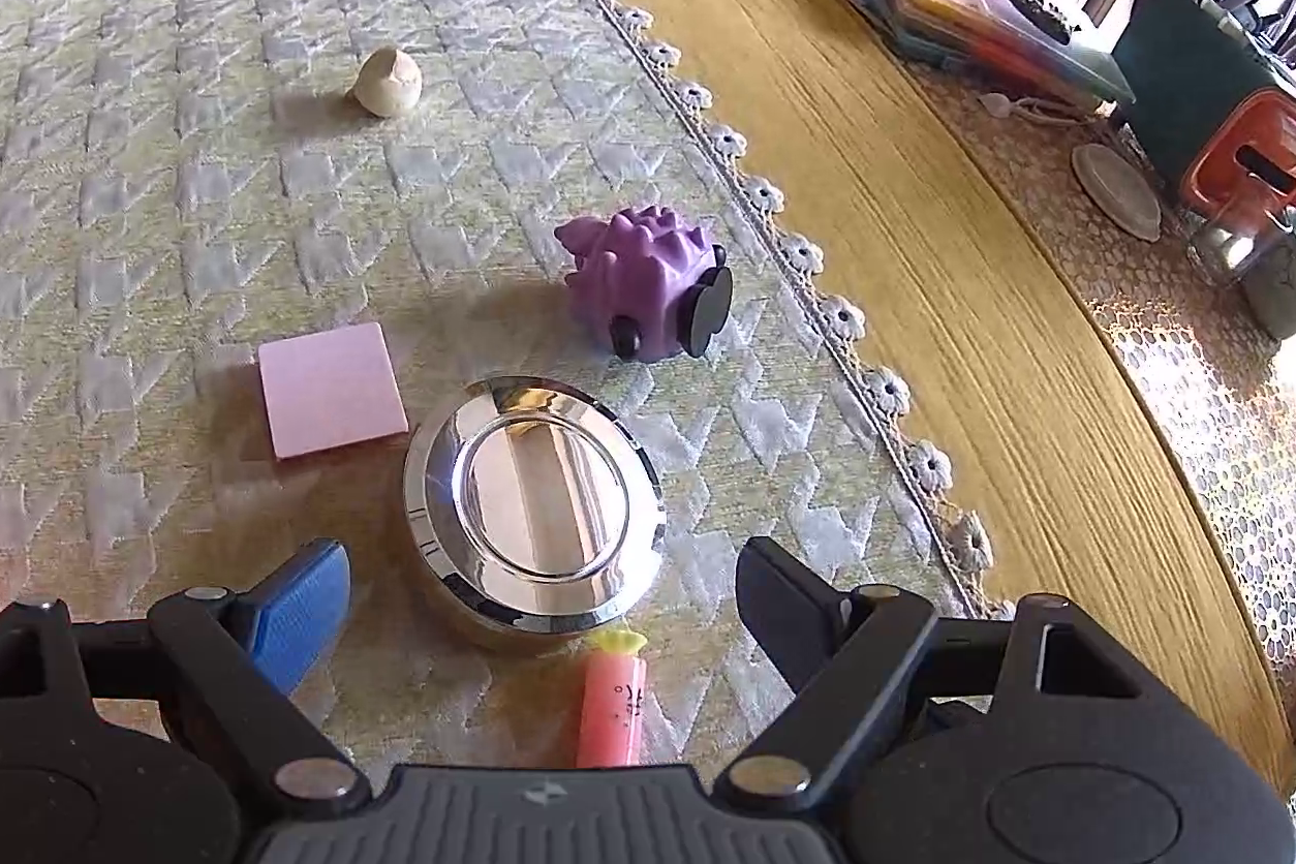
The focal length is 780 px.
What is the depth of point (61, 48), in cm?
32.3
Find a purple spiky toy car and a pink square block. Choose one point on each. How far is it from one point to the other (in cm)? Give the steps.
Purple spiky toy car: at (652, 289), depth: about 24.0 cm
Pink square block: at (331, 388), depth: about 23.7 cm
Offset in the image plane: about 10.5 cm
Depth offset = 24.0 - 23.7 = 0.3 cm
Straight-line distance = sqrt(offset in the image plane^2 + depth offset^2) = sqrt(10.5^2 + 0.3^2) = 10.5 cm
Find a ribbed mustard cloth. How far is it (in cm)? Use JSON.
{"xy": [1025, 397], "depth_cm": 30.1}
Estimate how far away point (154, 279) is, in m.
0.260
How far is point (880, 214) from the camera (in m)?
0.347
